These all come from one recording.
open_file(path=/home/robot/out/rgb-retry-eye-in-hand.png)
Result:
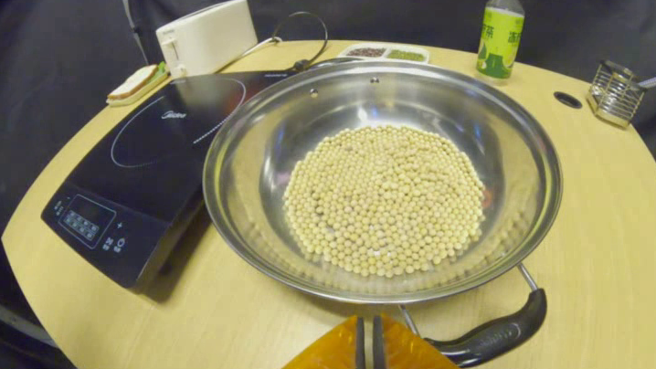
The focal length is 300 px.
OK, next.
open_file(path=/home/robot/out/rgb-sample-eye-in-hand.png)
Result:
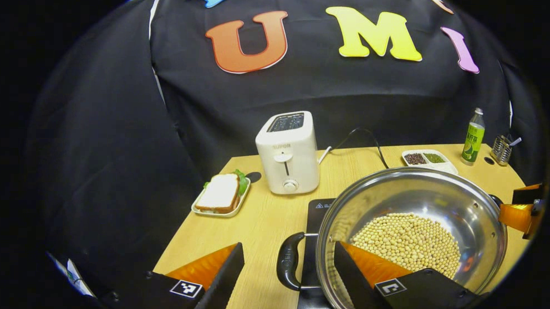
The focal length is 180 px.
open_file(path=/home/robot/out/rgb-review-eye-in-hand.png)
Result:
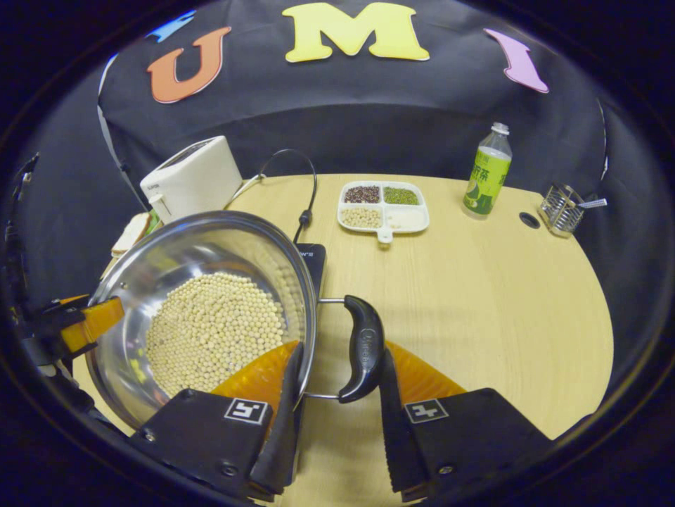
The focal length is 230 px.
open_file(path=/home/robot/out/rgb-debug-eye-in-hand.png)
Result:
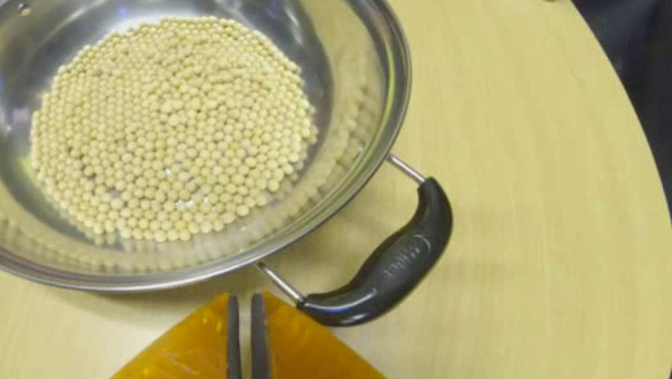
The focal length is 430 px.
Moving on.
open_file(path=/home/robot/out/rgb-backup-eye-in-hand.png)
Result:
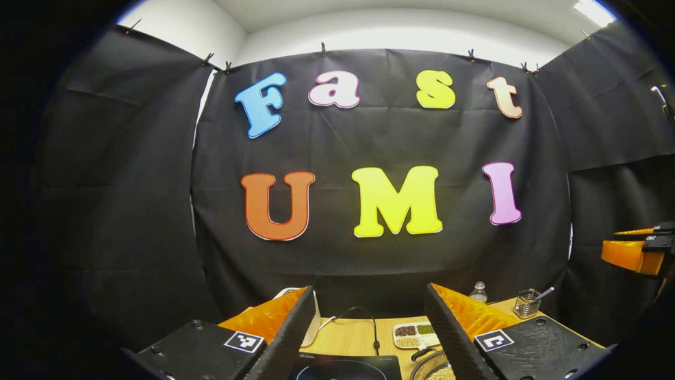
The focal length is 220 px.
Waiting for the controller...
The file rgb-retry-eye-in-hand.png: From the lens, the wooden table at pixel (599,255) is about 6.9 inches away.
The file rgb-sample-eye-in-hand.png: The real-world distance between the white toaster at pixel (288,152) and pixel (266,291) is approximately 11.0 inches.
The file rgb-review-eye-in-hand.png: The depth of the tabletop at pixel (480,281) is 11.2 inches.
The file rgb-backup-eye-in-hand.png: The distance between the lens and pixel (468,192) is 28.3 inches.
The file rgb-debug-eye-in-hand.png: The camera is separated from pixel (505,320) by 8.4 inches.
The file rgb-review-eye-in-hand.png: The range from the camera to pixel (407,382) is 3.4 inches.
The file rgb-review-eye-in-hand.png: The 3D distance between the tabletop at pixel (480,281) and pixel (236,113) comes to 28.2 inches.
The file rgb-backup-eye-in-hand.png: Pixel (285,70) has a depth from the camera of 34.3 inches.
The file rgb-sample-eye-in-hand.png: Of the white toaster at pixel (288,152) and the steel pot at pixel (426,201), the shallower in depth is the steel pot.
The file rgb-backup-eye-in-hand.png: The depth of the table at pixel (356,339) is 20.8 inches.
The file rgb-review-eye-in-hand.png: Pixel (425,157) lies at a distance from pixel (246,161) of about 20.7 inches.
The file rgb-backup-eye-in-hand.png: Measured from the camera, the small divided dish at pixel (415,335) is 19.3 inches away.
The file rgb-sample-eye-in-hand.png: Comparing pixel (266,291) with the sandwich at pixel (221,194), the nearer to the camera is pixel (266,291).
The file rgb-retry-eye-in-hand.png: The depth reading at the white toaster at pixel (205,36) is 18.9 inches.
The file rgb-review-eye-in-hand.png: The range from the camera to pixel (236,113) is 18.4 inches.
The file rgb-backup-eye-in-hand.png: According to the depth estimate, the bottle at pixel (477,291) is 18.0 inches from the camera.
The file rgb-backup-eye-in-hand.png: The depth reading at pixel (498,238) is 26.5 inches.
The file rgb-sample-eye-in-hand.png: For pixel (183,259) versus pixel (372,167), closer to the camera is pixel (183,259).
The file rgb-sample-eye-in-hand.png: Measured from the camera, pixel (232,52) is 20.0 inches away.
